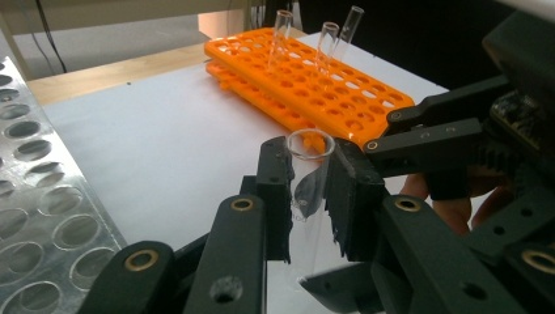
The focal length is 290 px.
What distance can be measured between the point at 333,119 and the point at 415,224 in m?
0.211

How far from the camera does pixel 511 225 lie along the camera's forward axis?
9.1 centimetres

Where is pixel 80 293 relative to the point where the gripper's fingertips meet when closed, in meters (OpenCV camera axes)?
(-0.090, 0.048, 0.001)

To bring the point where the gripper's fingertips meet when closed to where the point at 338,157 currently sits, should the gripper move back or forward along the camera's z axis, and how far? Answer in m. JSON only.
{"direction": "back", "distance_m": 0.019}

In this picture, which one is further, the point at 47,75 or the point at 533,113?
the point at 47,75

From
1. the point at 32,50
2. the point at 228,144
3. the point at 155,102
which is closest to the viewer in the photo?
the point at 228,144

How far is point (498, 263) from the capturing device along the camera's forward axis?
0.061m

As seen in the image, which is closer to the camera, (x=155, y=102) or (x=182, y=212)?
(x=182, y=212)

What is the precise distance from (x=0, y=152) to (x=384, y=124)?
0.289 metres

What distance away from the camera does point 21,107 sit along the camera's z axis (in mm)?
191

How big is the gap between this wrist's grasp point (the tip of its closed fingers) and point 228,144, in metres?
0.197

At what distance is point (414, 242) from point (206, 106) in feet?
1.032

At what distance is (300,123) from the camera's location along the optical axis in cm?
30.7

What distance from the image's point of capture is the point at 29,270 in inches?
4.66

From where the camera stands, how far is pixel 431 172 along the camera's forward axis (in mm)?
134

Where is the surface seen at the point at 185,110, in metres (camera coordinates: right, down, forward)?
(-0.107, -0.055, 0.331)

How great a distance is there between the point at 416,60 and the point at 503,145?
42.40 inches

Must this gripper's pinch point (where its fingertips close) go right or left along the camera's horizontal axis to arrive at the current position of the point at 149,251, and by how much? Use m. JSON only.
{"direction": "left", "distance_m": 0.037}

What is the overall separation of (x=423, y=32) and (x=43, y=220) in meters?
1.147

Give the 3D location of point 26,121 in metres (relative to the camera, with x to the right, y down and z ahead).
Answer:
(-0.162, -0.023, 0.182)

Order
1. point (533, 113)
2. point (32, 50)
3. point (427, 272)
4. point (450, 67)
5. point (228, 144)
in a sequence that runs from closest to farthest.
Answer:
point (427, 272) < point (533, 113) < point (228, 144) < point (450, 67) < point (32, 50)

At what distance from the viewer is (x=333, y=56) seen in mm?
366

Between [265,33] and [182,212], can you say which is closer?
[182,212]

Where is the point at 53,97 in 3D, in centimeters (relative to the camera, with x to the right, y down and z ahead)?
(-27.8, -7.4, 34.9)

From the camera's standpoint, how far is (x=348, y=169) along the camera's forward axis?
86 mm

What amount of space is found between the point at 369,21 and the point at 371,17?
1.5cm

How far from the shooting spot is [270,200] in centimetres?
8.2
